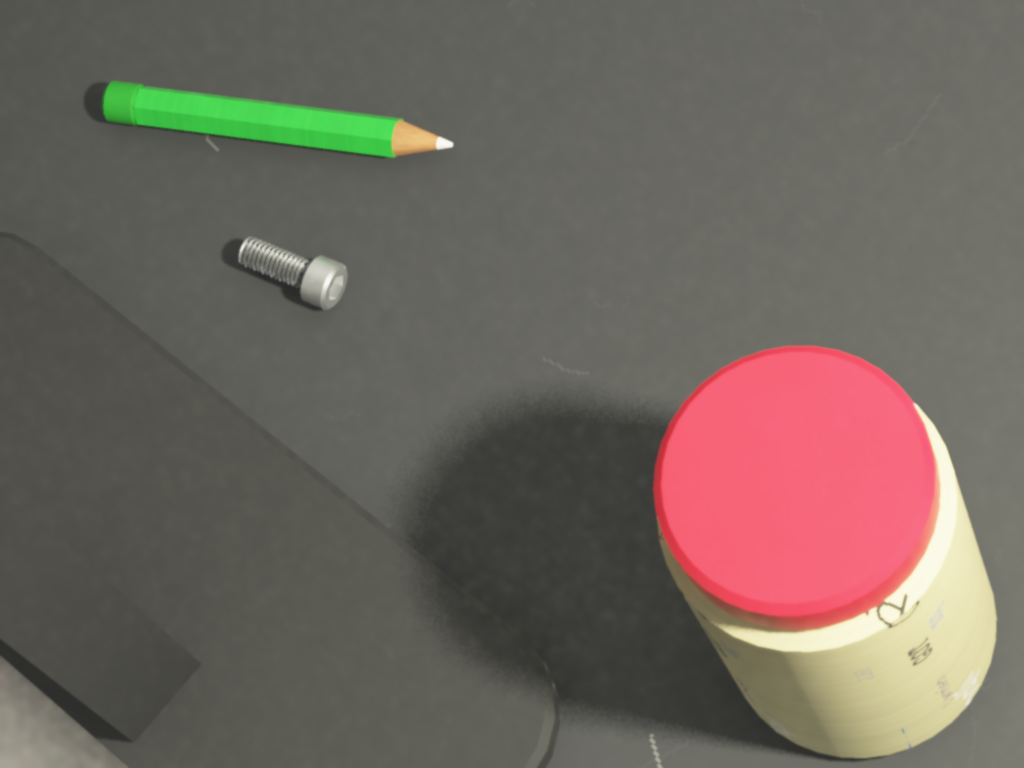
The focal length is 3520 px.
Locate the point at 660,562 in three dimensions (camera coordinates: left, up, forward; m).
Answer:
(-0.036, -0.043, 0.850)

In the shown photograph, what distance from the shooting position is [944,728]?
2.693ft

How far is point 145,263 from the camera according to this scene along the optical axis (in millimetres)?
908

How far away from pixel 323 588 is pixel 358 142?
0.390 ft

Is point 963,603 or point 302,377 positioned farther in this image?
point 302,377

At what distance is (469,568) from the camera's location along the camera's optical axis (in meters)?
0.860

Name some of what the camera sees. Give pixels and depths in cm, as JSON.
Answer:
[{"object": "jar", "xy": [826, 550], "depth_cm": 71.7}]

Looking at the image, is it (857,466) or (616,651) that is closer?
(857,466)

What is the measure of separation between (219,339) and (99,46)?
93mm

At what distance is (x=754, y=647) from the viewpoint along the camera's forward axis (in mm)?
738

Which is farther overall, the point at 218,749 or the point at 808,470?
the point at 218,749

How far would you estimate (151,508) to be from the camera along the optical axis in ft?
2.864

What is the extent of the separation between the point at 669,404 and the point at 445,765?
106 mm

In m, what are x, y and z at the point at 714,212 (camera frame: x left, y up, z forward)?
(-0.051, 0.043, 0.878)

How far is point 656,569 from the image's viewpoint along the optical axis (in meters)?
0.850

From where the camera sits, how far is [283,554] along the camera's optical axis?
861mm

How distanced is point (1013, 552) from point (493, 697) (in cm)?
12.8

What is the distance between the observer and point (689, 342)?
0.868 metres
